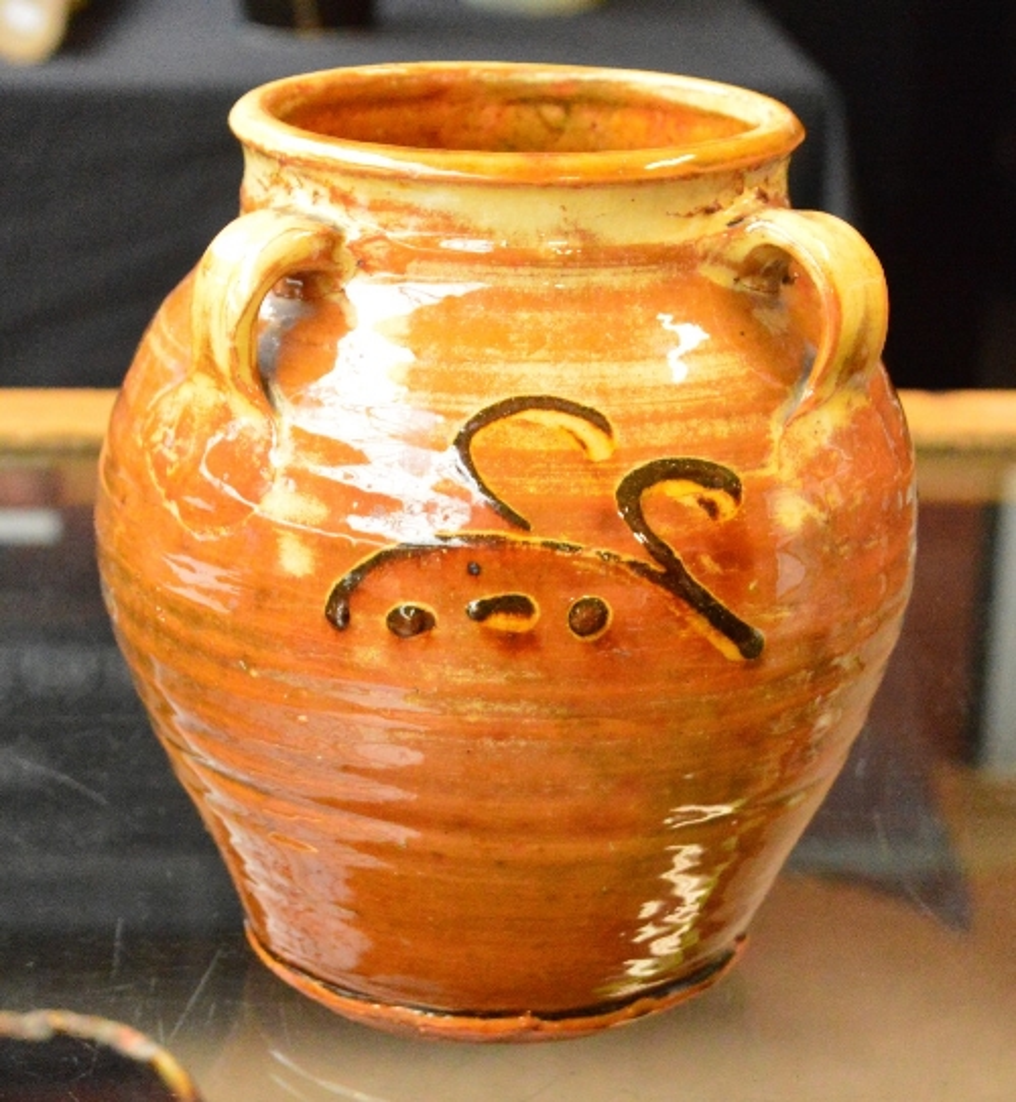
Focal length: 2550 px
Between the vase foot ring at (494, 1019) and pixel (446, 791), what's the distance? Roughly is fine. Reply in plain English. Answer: As the crow flies, the vase foot ring at (494, 1019) to pixel (446, 791) is 9 centimeters.
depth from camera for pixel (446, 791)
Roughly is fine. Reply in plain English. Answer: The photo places pixel (446, 791) at a depth of 60 centimeters.
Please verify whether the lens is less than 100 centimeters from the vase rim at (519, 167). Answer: Yes
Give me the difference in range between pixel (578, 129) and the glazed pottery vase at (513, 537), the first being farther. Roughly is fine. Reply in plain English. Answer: The front-to-back separation from the glazed pottery vase at (513, 537) back to pixel (578, 129) is 13 centimeters.
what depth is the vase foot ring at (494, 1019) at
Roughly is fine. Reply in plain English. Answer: Relative to the camera, the vase foot ring at (494, 1019) sits at a depth of 66 centimeters.
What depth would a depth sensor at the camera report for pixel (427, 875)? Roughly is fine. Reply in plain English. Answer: The camera depth at pixel (427, 875) is 62 centimeters.
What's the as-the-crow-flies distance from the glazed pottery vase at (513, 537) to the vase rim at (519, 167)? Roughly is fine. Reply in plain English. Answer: The segment joining the glazed pottery vase at (513, 537) and the vase rim at (519, 167) has a length of 8 centimeters.
